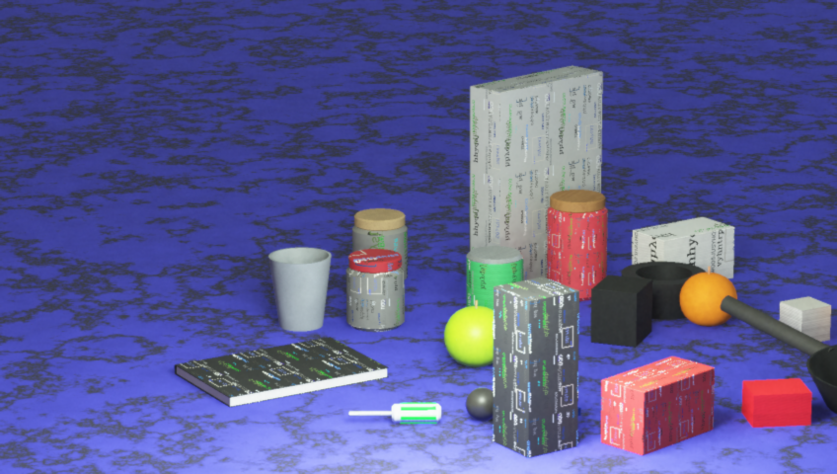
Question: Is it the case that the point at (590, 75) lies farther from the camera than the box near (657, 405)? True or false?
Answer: True.

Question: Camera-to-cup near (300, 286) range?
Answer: 11.6 feet.

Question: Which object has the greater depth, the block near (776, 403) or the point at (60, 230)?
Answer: The point at (60, 230).

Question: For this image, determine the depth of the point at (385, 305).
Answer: 11.6 feet.

